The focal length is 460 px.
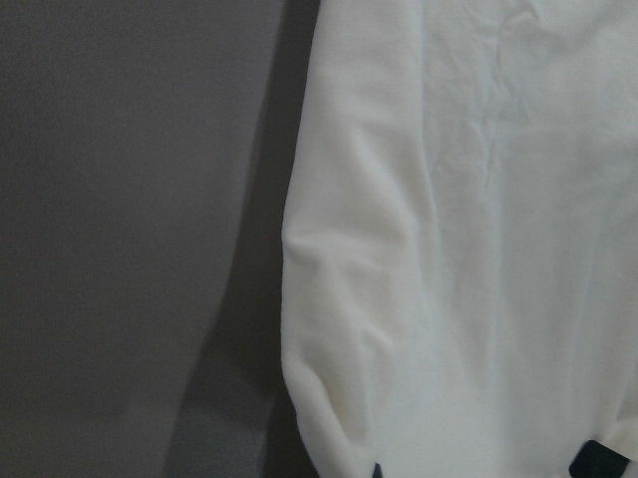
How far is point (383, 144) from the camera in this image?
0.578 ft

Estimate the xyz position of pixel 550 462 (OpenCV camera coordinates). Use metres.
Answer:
(0.117, 0.111, 0.233)

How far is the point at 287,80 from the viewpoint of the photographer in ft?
0.569

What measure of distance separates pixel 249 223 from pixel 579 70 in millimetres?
184

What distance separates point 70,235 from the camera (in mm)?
148

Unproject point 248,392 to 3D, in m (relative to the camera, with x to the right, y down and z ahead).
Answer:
(-0.026, 0.056, 0.172)

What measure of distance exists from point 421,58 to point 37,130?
0.143 metres

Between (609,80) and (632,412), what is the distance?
0.580 ft

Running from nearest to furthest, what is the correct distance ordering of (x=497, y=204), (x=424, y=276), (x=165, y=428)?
1. (x=165, y=428)
2. (x=424, y=276)
3. (x=497, y=204)

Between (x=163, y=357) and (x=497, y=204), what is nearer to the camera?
(x=163, y=357)

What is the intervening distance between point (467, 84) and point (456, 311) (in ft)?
0.327

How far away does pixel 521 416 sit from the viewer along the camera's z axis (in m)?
0.225

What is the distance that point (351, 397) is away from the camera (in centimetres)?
14.8

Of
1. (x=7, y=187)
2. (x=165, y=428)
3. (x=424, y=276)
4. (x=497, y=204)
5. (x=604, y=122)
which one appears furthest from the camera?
(x=604, y=122)

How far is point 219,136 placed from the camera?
16.5 centimetres

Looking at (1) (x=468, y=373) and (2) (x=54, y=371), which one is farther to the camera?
(1) (x=468, y=373)

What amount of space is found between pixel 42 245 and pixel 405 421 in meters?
0.146

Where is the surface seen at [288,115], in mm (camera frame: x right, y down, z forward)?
(-12, -48, 174)

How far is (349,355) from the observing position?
14.9 centimetres

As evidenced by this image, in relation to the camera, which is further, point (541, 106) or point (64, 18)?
point (541, 106)

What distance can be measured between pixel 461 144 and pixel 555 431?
0.153 m

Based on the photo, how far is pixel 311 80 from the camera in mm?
172

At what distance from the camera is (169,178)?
0.159m
